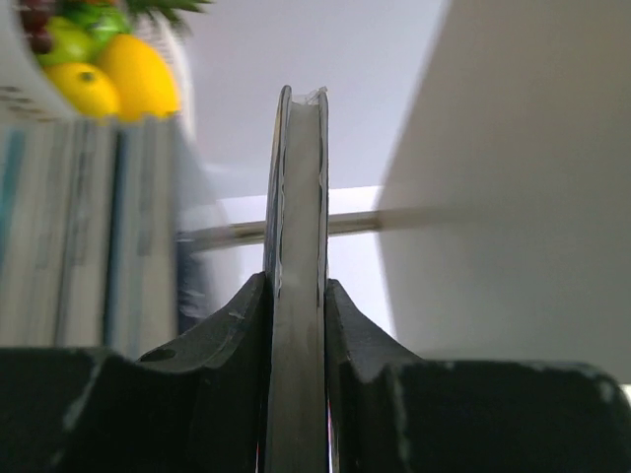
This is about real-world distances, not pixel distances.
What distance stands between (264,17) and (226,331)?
18.40 inches

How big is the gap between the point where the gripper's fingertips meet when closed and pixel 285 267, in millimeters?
28

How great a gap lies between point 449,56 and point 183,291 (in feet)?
0.642

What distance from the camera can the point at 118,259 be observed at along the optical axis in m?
0.186

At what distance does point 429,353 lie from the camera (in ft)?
1.001

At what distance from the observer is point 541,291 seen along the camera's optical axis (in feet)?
0.524

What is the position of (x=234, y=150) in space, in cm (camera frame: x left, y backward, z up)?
(15.2, -73.5, 16.9)

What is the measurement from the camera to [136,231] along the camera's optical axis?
0.189m

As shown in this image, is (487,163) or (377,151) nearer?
(487,163)

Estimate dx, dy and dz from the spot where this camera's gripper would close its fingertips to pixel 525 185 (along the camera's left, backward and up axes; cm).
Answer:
(-9.6, -1.5, 4.1)

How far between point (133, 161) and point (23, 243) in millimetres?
66

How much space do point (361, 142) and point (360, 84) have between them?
0.164 metres

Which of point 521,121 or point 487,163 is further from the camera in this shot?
point 487,163

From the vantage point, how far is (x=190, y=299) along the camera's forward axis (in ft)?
0.644

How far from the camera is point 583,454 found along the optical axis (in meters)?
0.029

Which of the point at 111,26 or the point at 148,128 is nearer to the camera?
the point at 148,128

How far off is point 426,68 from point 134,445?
26.8 centimetres

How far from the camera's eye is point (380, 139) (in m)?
0.736

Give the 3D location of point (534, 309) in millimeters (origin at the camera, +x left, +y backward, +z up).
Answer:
(-95, -165, -31)

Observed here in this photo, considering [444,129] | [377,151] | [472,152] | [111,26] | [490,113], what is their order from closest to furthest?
1. [490,113]
2. [472,152]
3. [444,129]
4. [111,26]
5. [377,151]

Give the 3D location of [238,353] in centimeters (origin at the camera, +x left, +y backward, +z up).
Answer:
(1.6, -8.2, -2.4)

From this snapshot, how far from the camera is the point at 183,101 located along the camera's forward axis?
545 mm

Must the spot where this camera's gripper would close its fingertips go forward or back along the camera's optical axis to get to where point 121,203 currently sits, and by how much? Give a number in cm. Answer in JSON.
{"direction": "forward", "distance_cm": 4.9}

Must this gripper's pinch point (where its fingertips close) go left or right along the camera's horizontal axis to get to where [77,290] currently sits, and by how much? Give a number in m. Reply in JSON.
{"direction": "left", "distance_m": 0.104}

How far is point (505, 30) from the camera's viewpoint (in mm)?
166

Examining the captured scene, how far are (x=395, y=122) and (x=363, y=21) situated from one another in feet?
0.798

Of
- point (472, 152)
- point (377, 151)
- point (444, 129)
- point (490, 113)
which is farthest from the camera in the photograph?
point (377, 151)
